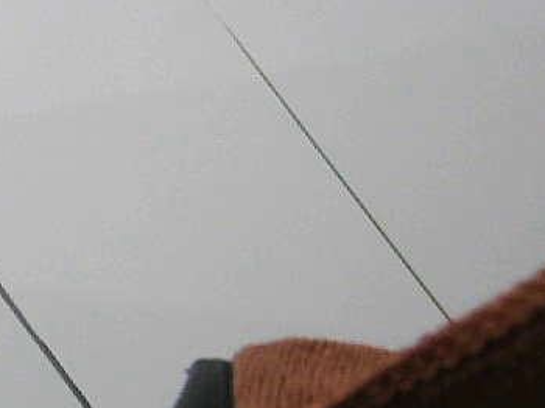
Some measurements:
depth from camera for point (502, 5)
about 102.3 cm

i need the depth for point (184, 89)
about 90.9 cm

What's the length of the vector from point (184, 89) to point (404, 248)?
about 33.7 cm

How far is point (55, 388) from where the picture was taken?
about 84.5 cm

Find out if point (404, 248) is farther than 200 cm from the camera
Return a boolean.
false

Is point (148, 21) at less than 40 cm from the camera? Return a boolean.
false

